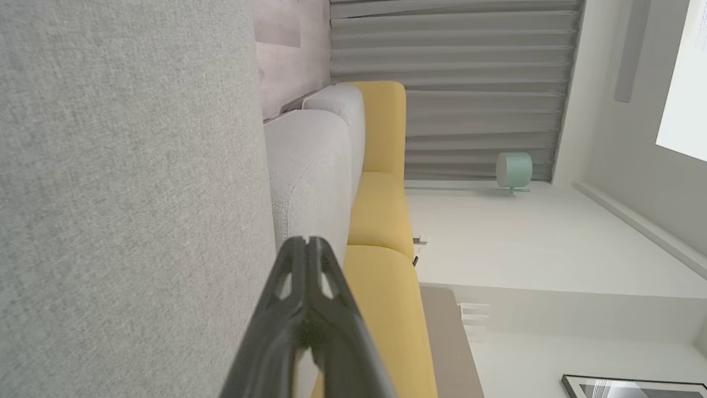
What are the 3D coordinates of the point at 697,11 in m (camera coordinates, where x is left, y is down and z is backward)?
(-2.004, -1.097, -2.462)

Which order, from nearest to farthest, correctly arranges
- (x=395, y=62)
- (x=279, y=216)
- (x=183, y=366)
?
(x=183, y=366), (x=279, y=216), (x=395, y=62)

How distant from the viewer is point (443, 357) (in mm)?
1561

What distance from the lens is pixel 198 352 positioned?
0.206m

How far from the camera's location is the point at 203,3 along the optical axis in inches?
8.85

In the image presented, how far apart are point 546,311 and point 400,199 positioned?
0.971m

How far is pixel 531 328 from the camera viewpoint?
2102mm

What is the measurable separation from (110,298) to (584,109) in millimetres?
4021

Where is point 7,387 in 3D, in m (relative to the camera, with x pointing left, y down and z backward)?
(0.098, 0.054, -0.093)

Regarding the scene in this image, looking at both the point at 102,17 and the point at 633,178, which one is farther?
the point at 633,178

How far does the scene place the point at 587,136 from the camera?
3595mm

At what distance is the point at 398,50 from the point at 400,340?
2894 mm

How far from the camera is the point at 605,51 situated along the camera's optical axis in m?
3.361

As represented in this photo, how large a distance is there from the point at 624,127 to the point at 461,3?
5.250 feet

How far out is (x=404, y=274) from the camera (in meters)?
1.585

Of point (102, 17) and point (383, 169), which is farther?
point (383, 169)

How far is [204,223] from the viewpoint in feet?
0.702

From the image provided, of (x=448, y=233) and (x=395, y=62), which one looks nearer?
(x=448, y=233)

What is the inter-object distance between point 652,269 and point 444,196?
1.484 meters

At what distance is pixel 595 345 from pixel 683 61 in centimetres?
183.7

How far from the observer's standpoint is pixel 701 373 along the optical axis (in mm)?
1891

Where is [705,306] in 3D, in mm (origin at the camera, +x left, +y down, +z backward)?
(-1721, 530, -2021)

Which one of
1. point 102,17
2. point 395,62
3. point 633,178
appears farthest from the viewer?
point 395,62
